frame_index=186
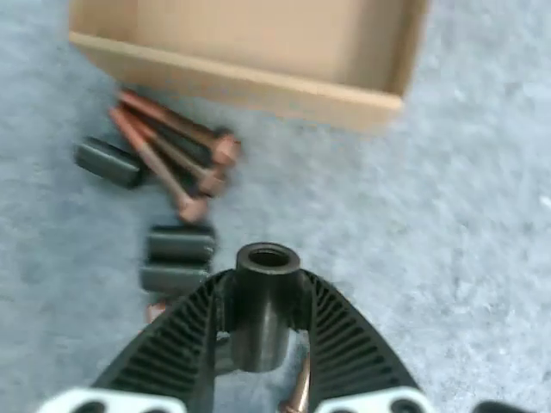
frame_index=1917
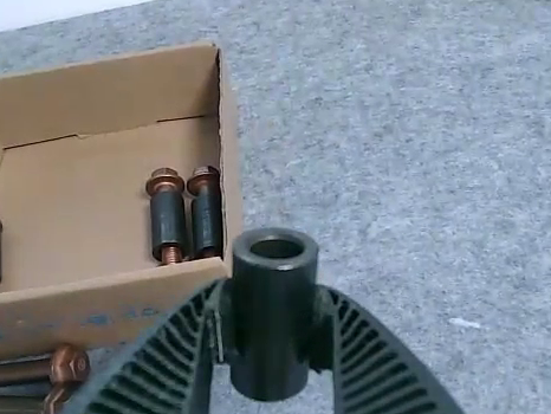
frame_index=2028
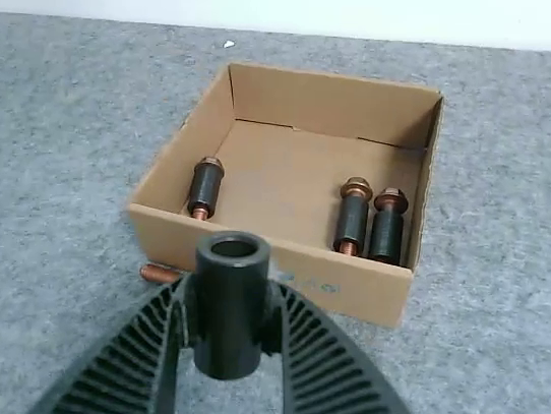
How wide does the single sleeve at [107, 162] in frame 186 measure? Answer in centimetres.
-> 1.7 centimetres
